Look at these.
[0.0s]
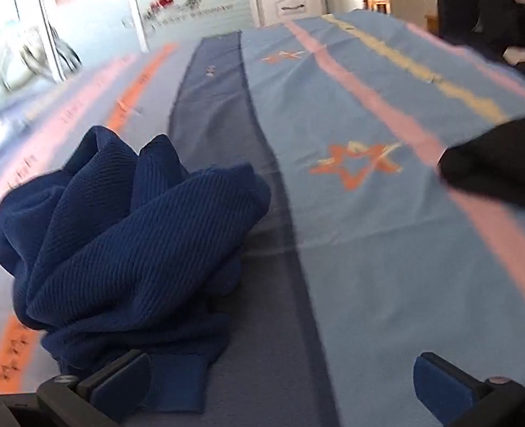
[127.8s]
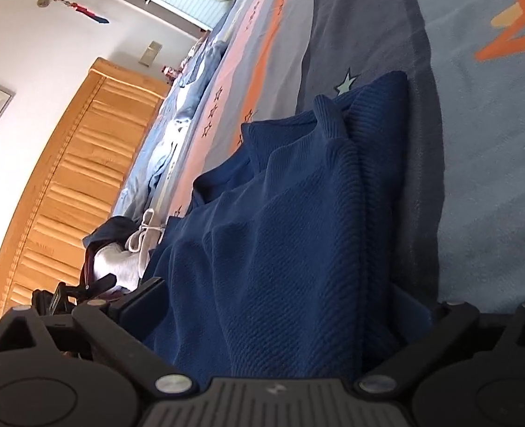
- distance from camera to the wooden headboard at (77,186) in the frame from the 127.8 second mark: 1.57 meters.
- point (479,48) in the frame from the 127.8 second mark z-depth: 0.16 meters.
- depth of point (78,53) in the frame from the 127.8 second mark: 1.89 meters.
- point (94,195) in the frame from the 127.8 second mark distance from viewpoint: 1.60 meters.
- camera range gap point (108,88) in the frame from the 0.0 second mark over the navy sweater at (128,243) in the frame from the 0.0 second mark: 0.84 meters.
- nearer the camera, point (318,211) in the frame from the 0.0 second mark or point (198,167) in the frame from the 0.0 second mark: Point (318,211) in the frame from the 0.0 second mark.
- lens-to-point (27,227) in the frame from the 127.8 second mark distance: 1.39 meters.
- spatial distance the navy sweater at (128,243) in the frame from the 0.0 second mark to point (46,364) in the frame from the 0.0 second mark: 0.15 meters.
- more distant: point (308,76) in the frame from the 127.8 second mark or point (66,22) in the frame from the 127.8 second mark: Point (66,22) in the frame from the 127.8 second mark.
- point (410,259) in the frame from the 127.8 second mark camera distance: 0.16 meters.
